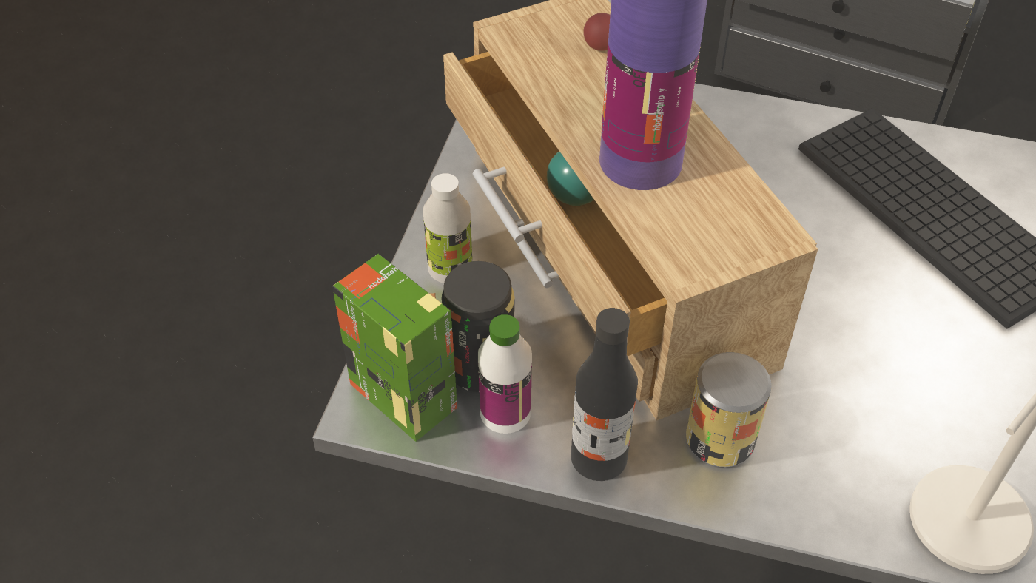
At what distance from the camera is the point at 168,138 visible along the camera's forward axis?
2.941 m

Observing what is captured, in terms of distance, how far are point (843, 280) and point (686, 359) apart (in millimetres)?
304

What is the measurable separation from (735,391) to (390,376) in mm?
348

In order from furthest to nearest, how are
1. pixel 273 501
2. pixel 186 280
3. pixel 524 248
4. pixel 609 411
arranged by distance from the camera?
pixel 186 280, pixel 273 501, pixel 524 248, pixel 609 411

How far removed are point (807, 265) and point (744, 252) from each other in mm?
69

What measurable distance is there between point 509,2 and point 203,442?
1.580 m

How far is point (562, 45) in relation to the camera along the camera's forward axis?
1371 mm

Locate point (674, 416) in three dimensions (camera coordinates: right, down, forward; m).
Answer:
(0.170, 0.136, 1.279)

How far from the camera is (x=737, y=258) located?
3.799 feet

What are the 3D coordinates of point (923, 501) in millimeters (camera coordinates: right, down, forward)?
(413, 213, 1196)

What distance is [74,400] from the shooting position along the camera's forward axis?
2431mm

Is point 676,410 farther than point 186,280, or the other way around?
point 186,280

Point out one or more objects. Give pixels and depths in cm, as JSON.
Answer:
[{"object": "can", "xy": [727, 408], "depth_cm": 115.6}, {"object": "ball", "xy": [597, 31], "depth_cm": 133.3}]

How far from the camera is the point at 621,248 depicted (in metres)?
1.288

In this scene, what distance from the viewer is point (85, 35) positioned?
3205 mm

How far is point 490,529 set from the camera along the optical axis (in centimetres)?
224.2

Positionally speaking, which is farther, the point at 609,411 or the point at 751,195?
the point at 751,195

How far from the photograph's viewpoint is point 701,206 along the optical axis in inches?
47.41
